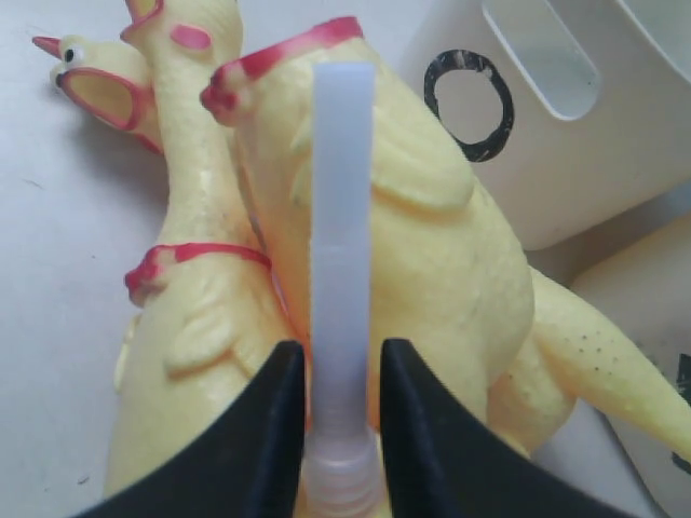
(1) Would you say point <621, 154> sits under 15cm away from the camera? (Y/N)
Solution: N.
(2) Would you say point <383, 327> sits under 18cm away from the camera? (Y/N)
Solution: Y.
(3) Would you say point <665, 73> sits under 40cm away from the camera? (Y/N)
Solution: Y.
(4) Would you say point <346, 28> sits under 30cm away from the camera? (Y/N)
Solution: Y.
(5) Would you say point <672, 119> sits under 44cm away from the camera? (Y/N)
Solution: Y.
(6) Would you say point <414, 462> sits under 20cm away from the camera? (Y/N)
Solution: Y.
